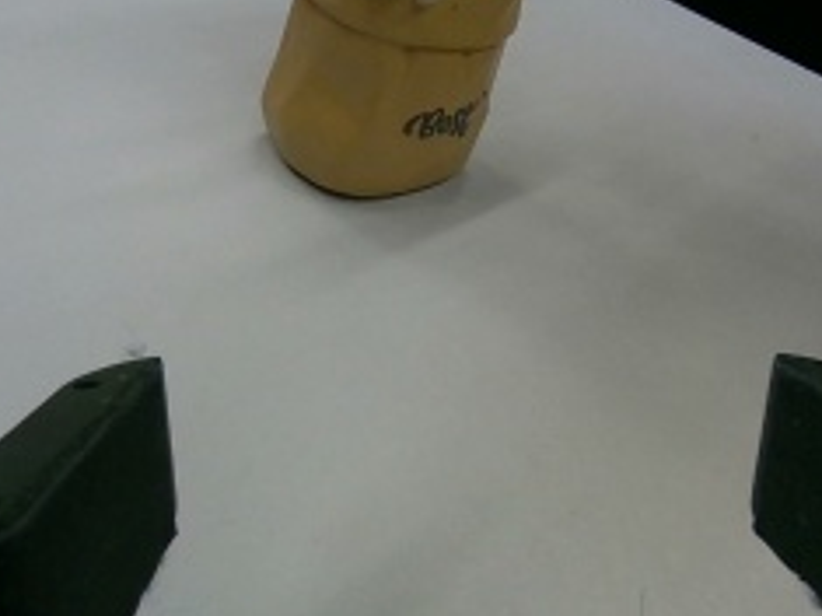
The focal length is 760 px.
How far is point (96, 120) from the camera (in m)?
0.280
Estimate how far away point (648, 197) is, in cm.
33.4
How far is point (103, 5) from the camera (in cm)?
35.0
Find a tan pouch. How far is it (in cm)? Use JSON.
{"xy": [386, 61], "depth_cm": 24.4}
